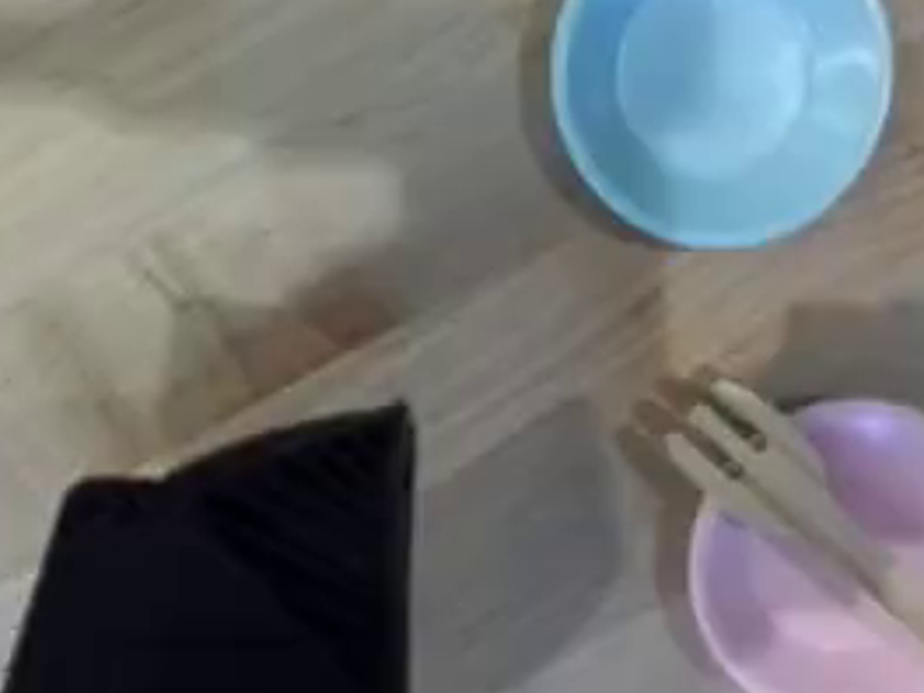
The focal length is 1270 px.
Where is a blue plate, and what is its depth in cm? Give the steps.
Location: (719, 68)
Opposite edges: (547, 71), (894, 71)
Size in pixels = 894 - 547 = 347 px
Actual size ≈ 8.0 cm
Distance from the camera = focal length * actual size / size in pixels = 1270 * 8.0 / 347 = 29.3 cm
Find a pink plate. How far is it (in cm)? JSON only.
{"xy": [824, 645], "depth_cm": 31.4}
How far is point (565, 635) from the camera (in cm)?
31.4
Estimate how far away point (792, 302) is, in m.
0.309
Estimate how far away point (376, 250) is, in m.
0.299
